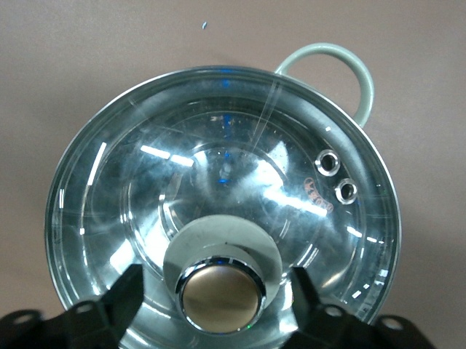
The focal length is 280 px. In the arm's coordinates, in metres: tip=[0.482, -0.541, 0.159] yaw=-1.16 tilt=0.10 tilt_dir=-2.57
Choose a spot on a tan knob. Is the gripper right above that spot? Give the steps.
Tan knob: at (222, 294)
Spot straight below the gripper: (217, 284)
Offset right in the image ≈ 0.004 m
Offset up in the image ≈ 0.012 m (as if seen from straight overhead; perspective puts the point's pixel below the landing spot)
Image right, in the arm's axes = (cos(yaw), sin(yaw)) = (cos(-1.16), sin(-1.16)) = (0.399, -0.917)
Image up, in the arm's axes = (-sin(yaw), cos(yaw)) = (0.917, 0.399)
Move = offset right × image right + offset up × image up = 0.004 × (0.399, -0.917) + 0.012 × (0.917, 0.399) = (0.013, 0.001) m
New position = tip + move = (0.482, -0.541) + (0.013, 0.001) = (0.495, -0.540) m
Distance to move = √(0.013² + 0.001²) = 0.013 m
Lined up (within 0.02 m)? 0.013 < 0.02, so yes
